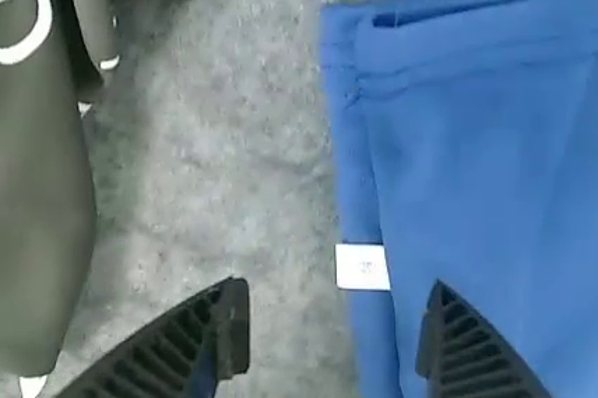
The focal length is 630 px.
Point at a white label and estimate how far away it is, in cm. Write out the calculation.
Position in the image: (359, 264)
Edges: (337, 267), (386, 267)
Span in pixels = 386 - 337 = 49 px
Actual span ≈ 1.5 cm
Distance = focal length · actual span / span in pixels = 630 · 1.5 / 49 = 19.3 cm
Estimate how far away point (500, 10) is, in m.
0.182
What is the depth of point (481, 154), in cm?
19.2
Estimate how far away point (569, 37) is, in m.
0.185
